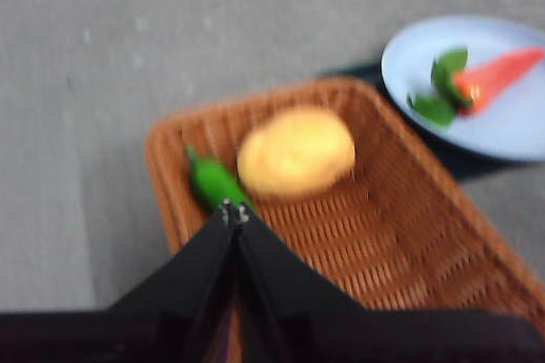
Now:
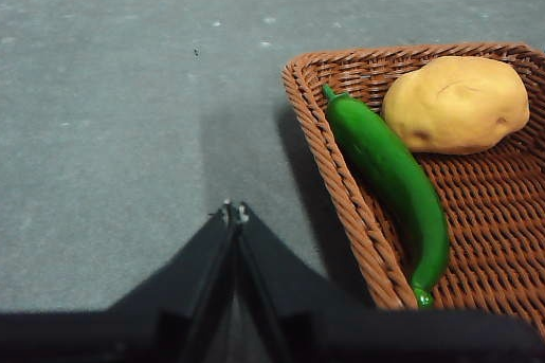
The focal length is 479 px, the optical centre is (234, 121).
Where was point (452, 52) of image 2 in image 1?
[295, 97]
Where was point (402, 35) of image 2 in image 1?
[269, 31]
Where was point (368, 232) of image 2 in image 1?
hidden
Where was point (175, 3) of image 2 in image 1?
[41, 8]
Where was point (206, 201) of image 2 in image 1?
[91, 275]
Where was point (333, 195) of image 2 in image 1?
hidden
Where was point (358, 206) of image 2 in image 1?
hidden
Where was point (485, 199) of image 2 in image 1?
[321, 236]
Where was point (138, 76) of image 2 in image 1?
[11, 124]
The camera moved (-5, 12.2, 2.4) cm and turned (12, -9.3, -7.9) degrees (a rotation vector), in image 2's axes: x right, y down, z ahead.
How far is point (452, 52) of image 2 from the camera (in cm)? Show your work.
Match in image 1: (295, 97)
Lens distortion: small
Corrected for the turn = (295, 97) rotated by (-12, 9.3, 7.9) degrees = (374, 214)
Parallax in y = 214 - 52 = 162 px
Pixels from centre = 214 - 121 = 93 px
Depth = (focal length × move down - pixels from centre × move ahead) / parallax = (479 × 12.2 - 93 × 2.4) / 162 = (5843.8 - 223.2) / 162 = 5620.6 / 162 = 34.7 cm
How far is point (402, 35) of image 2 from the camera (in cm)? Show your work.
Match in image 1: (269, 31)
Lens distortion: small
Corrected for the turn = (269, 31) rotated by (-12, 9.3, 7.9) degrees = (353, 142)
Parallax in y = 142 - 35 = 107 px
Pixels from centre = 142 - 121 = 21 px
Depth = (focal length × move down - pixels from centre × move ahead) / parallax = (479 × 12.2 - 21 × 2.4) / 107 = (5843.8 - 50.4) / 107 = 5793.4 / 107 = 54.1 cm
